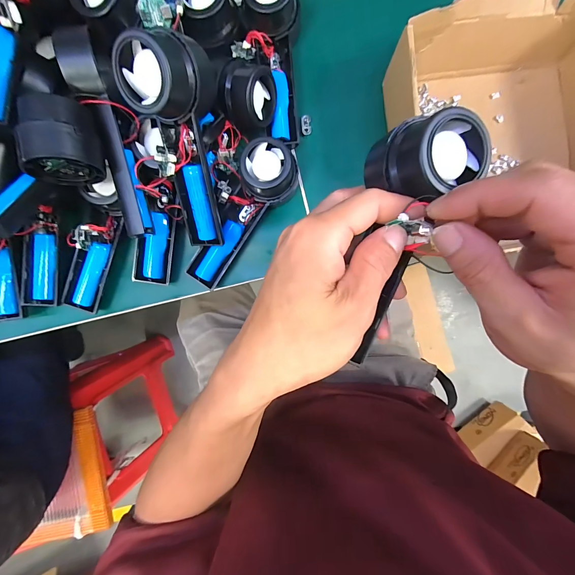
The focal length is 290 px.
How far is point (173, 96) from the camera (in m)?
0.218
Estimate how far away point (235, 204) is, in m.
0.274
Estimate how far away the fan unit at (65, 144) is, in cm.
22.3
